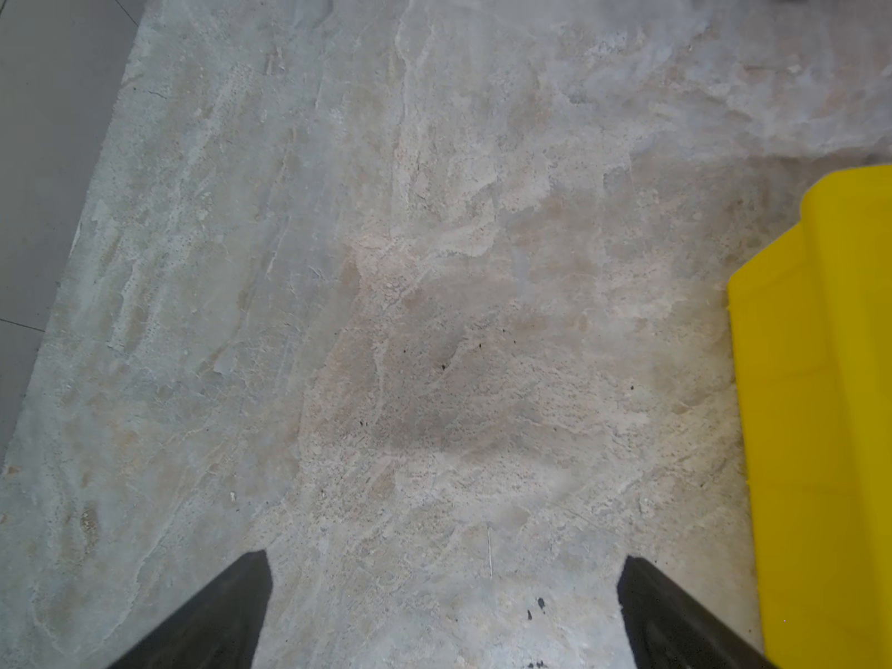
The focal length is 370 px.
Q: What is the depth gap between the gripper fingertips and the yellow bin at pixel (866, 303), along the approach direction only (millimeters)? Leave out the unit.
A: 69
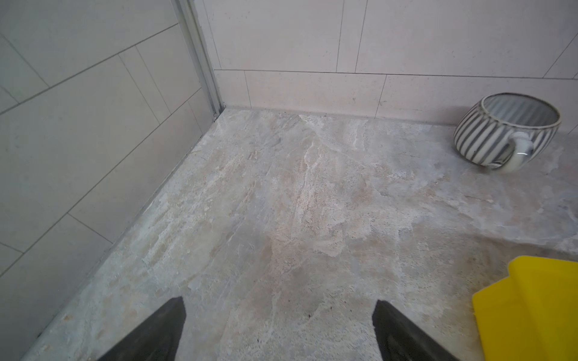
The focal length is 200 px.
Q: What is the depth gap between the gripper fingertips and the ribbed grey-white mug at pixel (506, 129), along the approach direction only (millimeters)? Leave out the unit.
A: 199
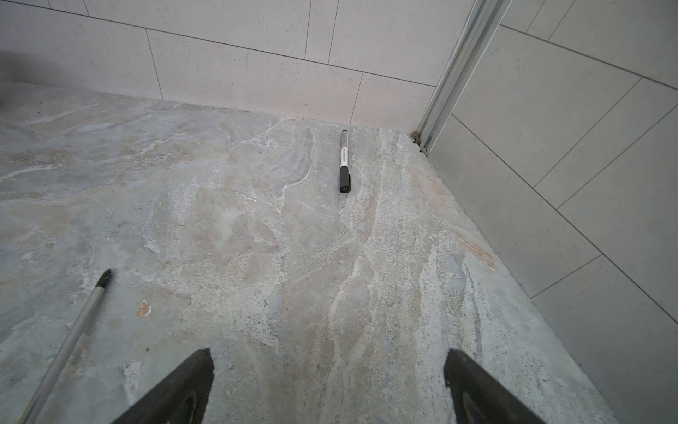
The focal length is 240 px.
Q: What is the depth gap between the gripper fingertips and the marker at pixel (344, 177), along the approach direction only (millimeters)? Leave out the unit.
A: 218
